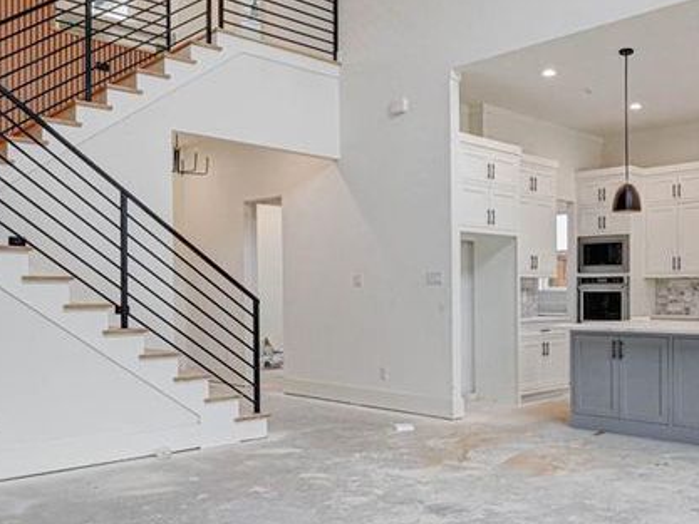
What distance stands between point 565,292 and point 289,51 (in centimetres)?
433

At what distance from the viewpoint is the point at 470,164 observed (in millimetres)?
7171

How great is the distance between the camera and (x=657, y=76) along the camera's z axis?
676 cm

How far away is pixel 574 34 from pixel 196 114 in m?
3.43

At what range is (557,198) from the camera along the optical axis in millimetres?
8795

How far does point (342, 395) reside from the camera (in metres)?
7.96

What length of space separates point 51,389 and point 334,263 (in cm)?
338

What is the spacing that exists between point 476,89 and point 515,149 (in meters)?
0.76

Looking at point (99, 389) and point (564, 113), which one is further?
point (564, 113)

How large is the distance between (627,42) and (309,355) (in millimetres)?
4778

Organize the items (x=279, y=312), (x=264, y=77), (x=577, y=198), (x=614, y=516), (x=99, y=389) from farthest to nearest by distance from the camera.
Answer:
(x=279, y=312)
(x=577, y=198)
(x=264, y=77)
(x=99, y=389)
(x=614, y=516)

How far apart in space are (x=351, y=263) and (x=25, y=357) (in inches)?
134

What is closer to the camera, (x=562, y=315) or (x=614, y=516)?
(x=614, y=516)

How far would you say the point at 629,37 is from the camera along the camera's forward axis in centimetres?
571

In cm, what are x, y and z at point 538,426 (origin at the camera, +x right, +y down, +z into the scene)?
(170, 146, 632)

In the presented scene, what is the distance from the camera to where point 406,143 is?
285 inches

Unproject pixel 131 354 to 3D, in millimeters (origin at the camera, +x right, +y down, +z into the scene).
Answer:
(-1527, 666, 5676)

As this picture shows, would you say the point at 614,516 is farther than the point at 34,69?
No

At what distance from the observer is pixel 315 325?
8.34 meters

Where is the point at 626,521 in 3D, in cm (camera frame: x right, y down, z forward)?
(146, 137, 366)

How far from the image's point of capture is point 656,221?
8530 mm

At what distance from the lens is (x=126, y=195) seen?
5.76 m

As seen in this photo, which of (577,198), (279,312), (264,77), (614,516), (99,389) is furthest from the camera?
(279,312)
